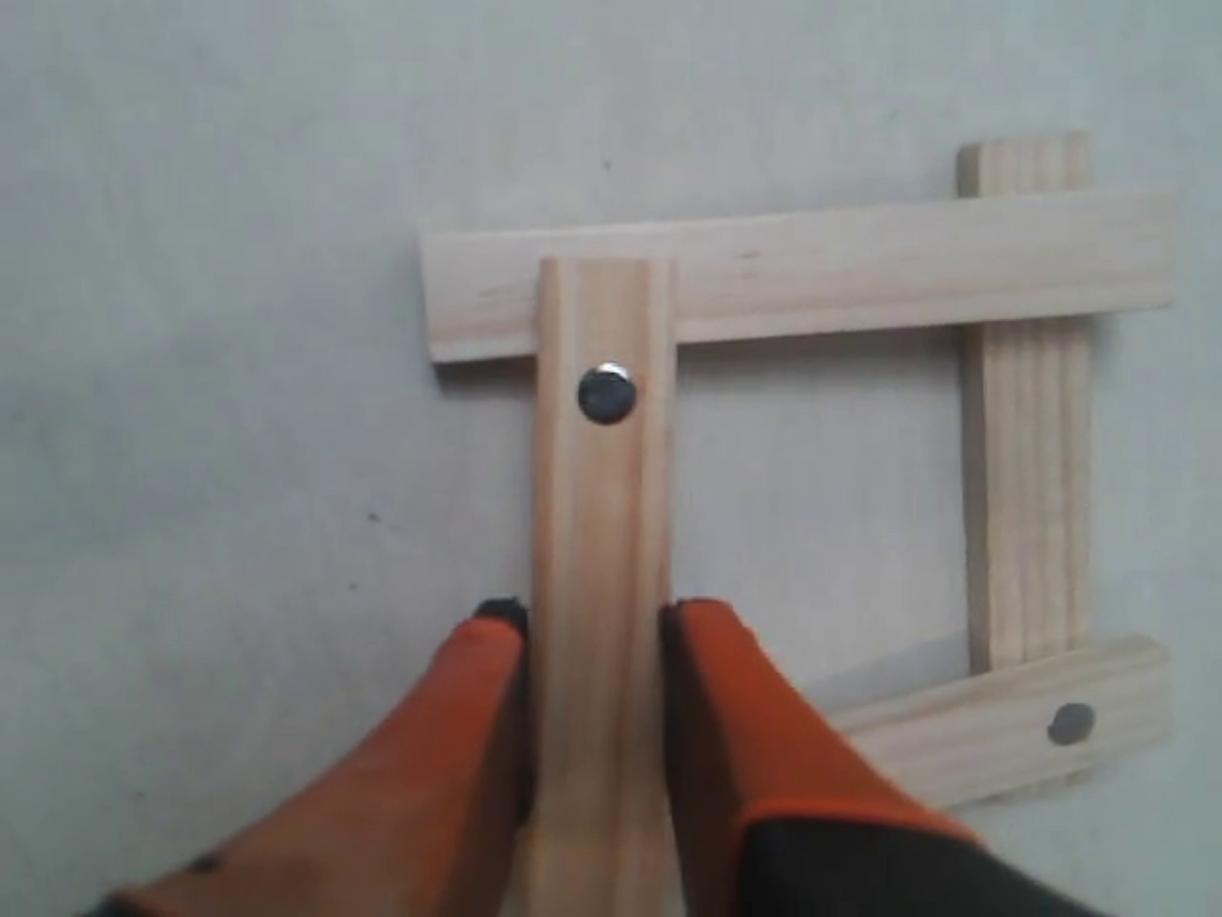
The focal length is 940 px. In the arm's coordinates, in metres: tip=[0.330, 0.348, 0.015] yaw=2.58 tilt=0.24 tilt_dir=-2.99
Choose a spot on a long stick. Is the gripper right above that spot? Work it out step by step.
Long stick: pixel (821, 268)
Spot straight below the gripper: (604, 669)
Gap right in the image ≈ 0.032 m
Gap up in the image ≈ 0.051 m
Image right, in the arm's axes = (cos(yaw), sin(yaw)) = (cos(2.58), sin(2.58)) = (-0.846, 0.533)
Image up, in the arm's axes = (-sin(yaw), cos(yaw)) = (-0.533, -0.846)
Move = gap right · image right + gap up · image up = 0.032 · (-0.846, 0.533) + 0.051 · (-0.533, -0.846) = (-0.054, -0.026) m
Target = tip + move = (0.330, 0.348) + (-0.054, -0.026) = (0.276, 0.322) m
Distance to move = √((-0.054)² + (-0.026)²) = 0.060 m
Lined up (within 0.02 m)? 0.060 ≥ 0.02, so no
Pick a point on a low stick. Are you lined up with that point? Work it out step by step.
Low stick: pixel (1012, 723)
Spot straight below the gripper: (604, 669)
Gap right in the image ≈ 0.070 m
Gap up in the image ≈ -0.022 m
Image right, in the arm's axes = (cos(yaw), sin(yaw)) = (cos(2.58), sin(2.58)) = (-0.846, 0.533)
Image up, in the arm's axes = (-sin(yaw), cos(yaw)) = (-0.533, -0.846)
Move = gap right · image right + gap up · image up = 0.070 · (-0.846, 0.533) + (-0.022) · (-0.533, -0.846) = (-0.047, 0.056) m
Target = tip + move = (0.330, 0.348) + (-0.047, 0.056) = (0.283, 0.404) m
Distance to move = √((-0.047)² + 0.056²) = 0.073 m
Lined up (within 0.02 m)? 0.073 ≥ 0.02, so no
